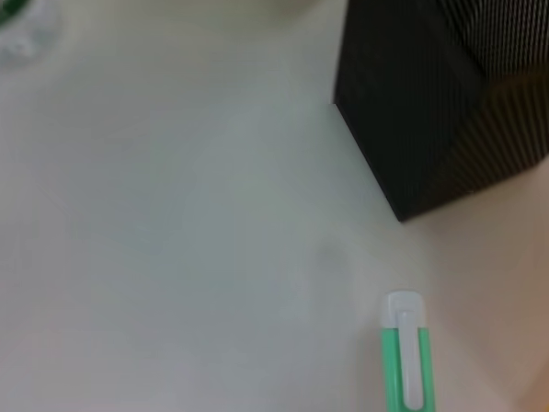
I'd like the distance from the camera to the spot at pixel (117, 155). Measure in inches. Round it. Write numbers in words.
Ten inches
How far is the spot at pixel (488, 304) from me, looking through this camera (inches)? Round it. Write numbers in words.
Nine inches
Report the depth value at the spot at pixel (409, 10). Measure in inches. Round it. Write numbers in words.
Seven inches
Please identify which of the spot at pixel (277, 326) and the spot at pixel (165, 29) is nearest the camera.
The spot at pixel (277, 326)
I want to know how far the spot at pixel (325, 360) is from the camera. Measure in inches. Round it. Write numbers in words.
Nine inches
